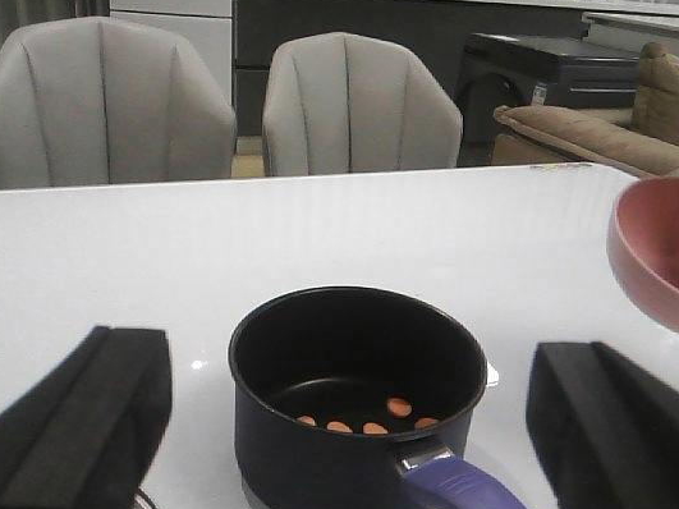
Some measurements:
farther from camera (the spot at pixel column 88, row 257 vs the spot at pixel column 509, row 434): the spot at pixel column 88, row 257
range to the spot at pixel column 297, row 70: 134.1 cm
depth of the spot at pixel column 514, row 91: 210.1 cm
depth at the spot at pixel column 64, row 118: 123.1 cm
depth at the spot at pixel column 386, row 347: 49.4 cm
